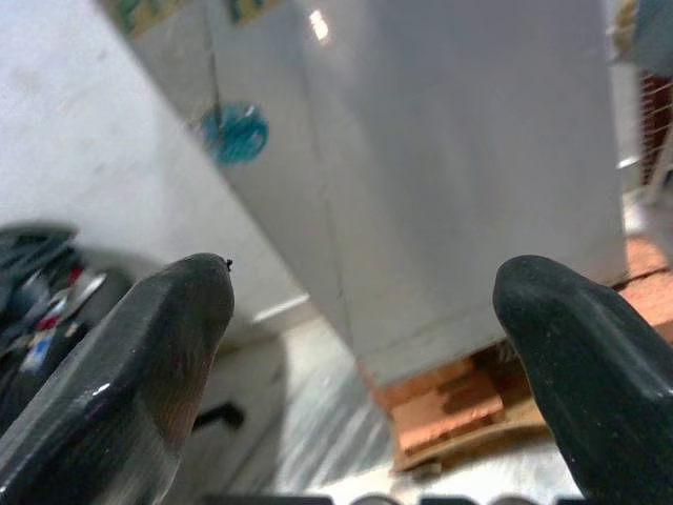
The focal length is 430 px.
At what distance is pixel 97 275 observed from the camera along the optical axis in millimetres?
976

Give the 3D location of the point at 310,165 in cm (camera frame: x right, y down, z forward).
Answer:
(-3.3, -11.1, 52.0)

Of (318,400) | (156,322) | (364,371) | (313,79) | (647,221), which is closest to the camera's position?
(156,322)

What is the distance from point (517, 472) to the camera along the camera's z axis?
784 millimetres

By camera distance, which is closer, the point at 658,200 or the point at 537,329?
the point at 537,329

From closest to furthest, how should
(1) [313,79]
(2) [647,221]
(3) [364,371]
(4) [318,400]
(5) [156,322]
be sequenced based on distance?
(5) [156,322] < (1) [313,79] < (3) [364,371] < (2) [647,221] < (4) [318,400]

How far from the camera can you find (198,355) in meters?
0.08

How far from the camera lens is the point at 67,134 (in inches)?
36.78

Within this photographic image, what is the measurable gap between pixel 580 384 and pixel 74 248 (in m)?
1.25

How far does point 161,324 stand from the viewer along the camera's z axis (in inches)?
2.65

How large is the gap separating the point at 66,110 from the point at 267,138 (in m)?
0.68

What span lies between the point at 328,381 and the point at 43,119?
89.9cm

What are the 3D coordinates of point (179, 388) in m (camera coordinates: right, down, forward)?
(-0.027, 0.023, 0.073)

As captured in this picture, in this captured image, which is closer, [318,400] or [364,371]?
[364,371]

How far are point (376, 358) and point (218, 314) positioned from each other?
2.299 ft

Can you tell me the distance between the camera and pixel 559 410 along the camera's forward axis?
0.08m

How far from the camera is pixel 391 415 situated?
2.962 ft

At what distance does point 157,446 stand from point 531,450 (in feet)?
2.95

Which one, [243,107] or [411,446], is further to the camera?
[411,446]

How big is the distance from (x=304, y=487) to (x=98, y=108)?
0.94 metres

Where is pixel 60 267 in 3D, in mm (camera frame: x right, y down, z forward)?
(-662, 27, 1010)

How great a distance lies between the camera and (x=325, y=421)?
40.51 inches

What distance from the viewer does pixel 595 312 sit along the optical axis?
0.227 ft
